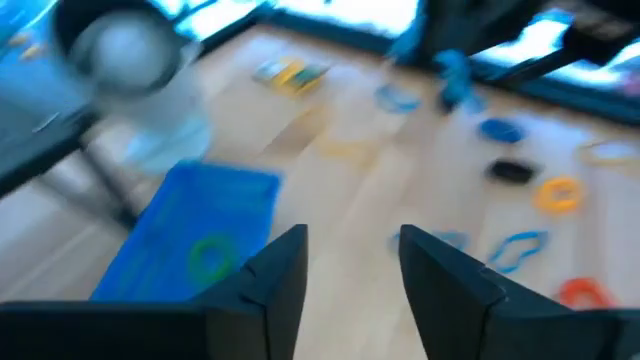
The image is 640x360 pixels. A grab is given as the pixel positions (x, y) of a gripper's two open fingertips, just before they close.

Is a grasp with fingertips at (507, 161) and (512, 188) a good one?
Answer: Yes

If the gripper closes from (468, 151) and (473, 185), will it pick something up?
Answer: No

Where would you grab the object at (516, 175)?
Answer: [[510, 158], [510, 190]]

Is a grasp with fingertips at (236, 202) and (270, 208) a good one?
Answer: No

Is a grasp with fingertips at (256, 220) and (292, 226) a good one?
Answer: Yes

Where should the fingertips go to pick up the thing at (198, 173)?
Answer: [[249, 233], [295, 228]]

